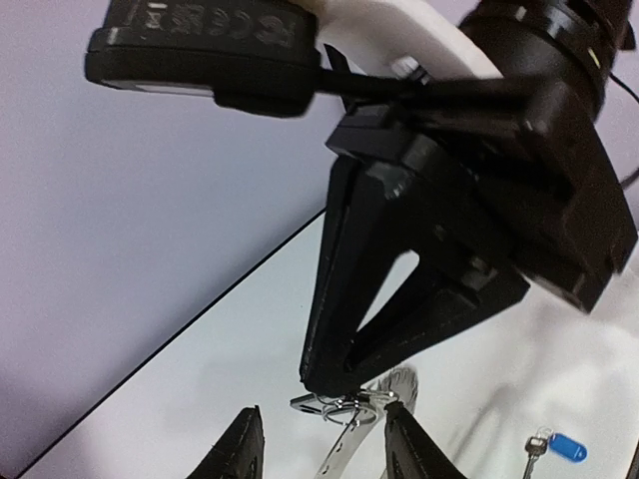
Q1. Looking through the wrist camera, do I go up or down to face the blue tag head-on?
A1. In the picture, down.

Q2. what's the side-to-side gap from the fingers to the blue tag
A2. My estimate is 25.8 cm right.

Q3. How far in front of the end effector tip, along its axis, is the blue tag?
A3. 8.1 cm more.

